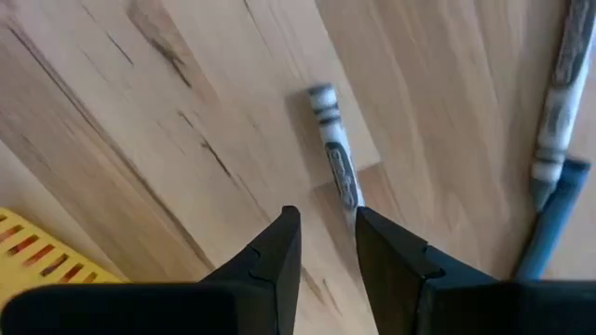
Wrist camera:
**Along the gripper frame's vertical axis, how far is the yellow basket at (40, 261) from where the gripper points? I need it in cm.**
down: 2.3 cm

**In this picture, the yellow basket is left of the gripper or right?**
left

